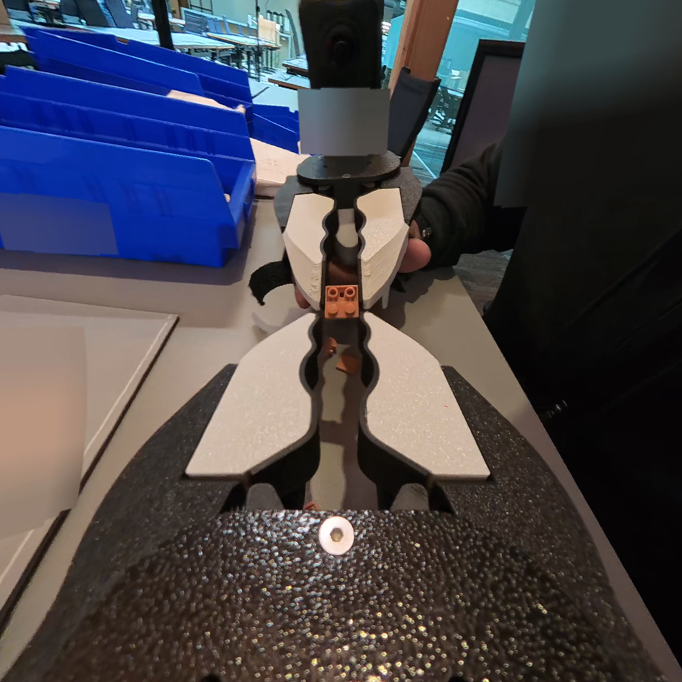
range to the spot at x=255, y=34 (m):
4.629
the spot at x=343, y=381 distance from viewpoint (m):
0.224
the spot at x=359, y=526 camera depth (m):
0.050
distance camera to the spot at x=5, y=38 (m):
1.525
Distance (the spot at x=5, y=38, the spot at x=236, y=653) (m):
2.843
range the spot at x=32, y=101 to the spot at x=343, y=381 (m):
0.479
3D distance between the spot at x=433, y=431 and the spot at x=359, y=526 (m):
0.032
